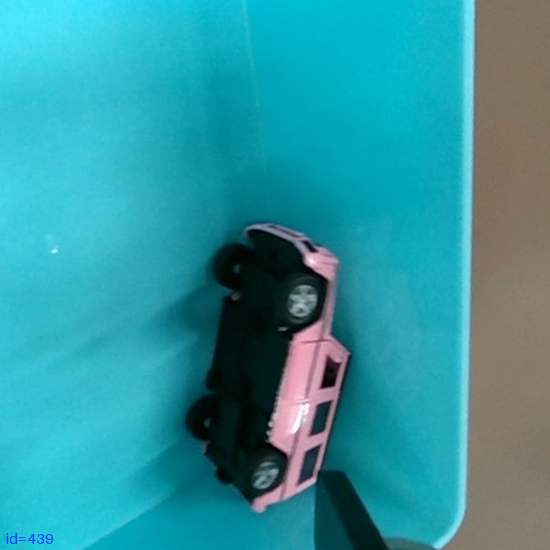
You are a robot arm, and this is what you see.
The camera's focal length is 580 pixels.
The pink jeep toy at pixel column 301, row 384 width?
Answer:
0.061 metres
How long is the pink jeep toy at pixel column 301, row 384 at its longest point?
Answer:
0.120 metres
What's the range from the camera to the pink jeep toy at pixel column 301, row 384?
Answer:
0.251 metres
